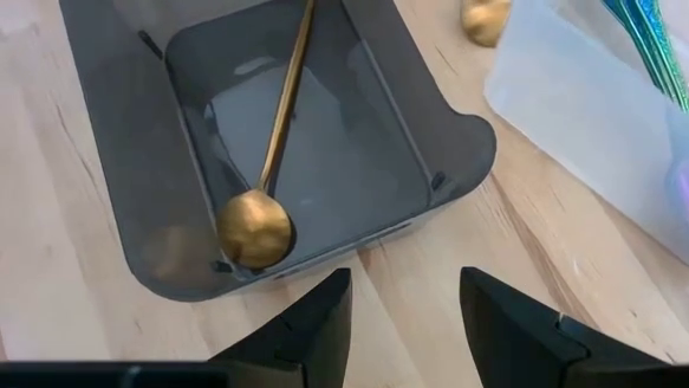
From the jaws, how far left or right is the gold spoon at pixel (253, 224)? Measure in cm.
Best guess: 7.2cm left.
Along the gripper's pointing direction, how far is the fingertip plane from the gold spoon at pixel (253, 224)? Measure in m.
Around 0.084m forward.
